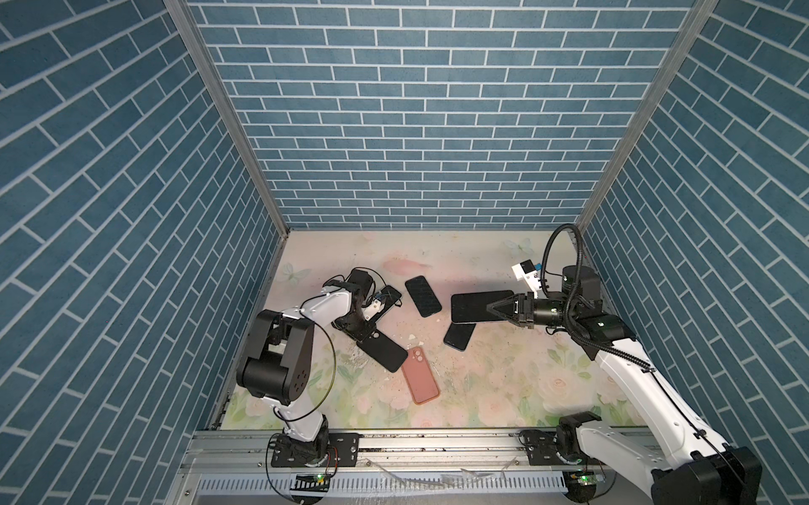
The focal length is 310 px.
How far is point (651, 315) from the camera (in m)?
0.895
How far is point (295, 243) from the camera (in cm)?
120.9
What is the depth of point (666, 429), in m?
0.431
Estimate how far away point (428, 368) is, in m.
0.884
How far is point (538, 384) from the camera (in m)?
0.860
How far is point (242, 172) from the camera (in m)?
1.002
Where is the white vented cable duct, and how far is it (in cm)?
(532, 482), 71.4 cm
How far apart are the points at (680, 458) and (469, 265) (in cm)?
77.5
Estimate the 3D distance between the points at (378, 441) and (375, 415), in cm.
6.0
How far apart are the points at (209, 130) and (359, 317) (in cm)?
65.0
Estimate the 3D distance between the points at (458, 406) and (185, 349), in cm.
69.0
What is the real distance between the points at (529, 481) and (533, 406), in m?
0.168
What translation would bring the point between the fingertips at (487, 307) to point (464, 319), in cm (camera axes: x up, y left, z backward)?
-2.8, 5.1, -0.7
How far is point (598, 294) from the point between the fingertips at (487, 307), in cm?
22.3
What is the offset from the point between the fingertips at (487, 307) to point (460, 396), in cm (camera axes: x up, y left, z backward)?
-26.1, 4.5, -13.1
